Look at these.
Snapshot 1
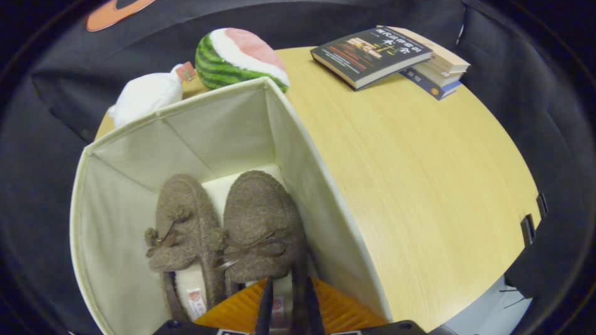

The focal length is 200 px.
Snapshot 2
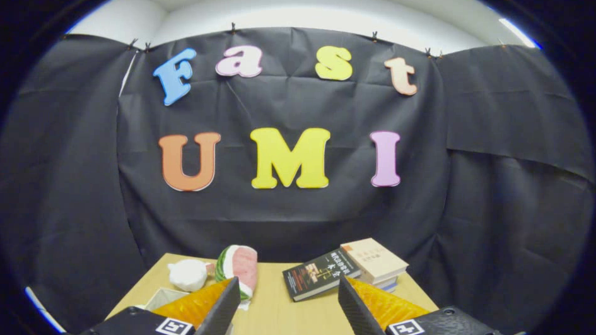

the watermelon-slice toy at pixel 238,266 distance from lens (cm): 59.2
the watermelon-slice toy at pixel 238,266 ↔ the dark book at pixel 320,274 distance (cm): 29.0
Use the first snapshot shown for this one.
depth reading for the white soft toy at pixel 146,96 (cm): 25.5
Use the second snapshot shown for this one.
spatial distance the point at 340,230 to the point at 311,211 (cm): 19.1
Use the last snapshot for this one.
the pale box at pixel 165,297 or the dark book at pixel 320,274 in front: pale box
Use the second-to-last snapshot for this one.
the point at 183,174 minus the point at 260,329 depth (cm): 15.6
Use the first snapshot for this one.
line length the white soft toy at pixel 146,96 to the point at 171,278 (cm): 32.3
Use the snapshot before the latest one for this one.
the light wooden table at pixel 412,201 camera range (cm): 27.0
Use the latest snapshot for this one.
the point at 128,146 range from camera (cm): 81.8
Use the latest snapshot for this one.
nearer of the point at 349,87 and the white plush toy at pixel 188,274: white plush toy at pixel 188,274
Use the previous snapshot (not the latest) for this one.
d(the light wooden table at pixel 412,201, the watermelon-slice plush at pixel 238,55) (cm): 37.6
